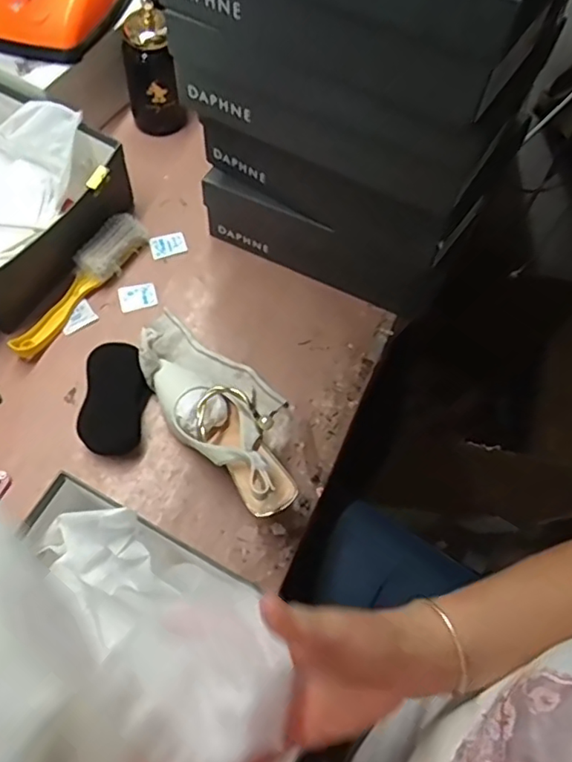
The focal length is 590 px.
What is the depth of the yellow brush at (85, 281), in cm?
71.5
